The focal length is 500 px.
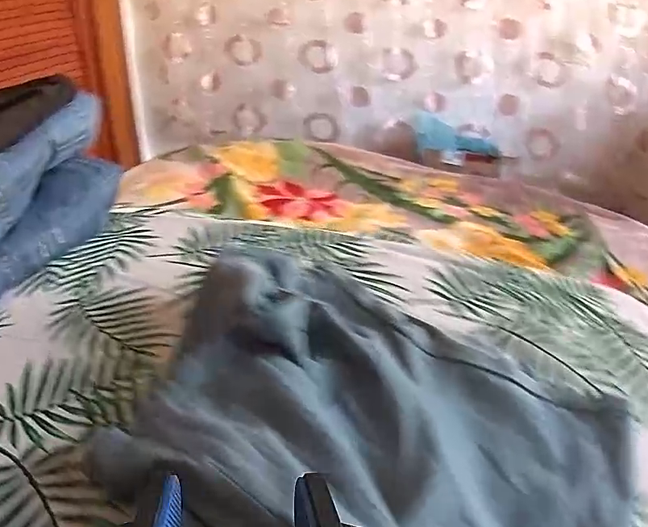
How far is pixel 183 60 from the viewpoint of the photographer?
6.694ft

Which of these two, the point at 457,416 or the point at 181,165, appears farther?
the point at 181,165

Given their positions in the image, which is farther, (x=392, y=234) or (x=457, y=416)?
(x=392, y=234)

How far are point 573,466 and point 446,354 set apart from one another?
90 mm

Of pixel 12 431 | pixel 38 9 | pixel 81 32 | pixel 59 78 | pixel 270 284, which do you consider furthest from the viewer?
pixel 81 32

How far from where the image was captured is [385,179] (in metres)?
1.277

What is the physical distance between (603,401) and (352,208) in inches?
36.11

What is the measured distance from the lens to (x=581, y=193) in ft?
5.864

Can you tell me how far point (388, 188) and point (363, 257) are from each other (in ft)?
2.926

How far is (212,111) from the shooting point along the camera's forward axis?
213.2 centimetres

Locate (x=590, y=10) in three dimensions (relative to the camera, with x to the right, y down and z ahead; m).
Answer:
(1.007, -0.974, 1.507)

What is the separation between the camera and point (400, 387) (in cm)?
22.5

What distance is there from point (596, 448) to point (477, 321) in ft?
0.377

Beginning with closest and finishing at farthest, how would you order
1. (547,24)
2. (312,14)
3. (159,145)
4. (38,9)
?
(38,9)
(547,24)
(312,14)
(159,145)

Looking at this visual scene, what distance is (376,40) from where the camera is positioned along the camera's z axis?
1823mm

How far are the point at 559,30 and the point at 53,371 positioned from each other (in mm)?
1952

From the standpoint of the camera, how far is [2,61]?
34.50 inches

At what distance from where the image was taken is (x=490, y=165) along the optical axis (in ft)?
5.744

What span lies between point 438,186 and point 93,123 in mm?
982

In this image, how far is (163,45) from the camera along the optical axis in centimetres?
202.7

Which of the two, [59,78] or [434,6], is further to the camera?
[434,6]

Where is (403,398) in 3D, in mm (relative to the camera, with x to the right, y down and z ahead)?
(37, 59, 219)

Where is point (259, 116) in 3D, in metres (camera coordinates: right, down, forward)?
(-0.251, -0.633, 2.087)
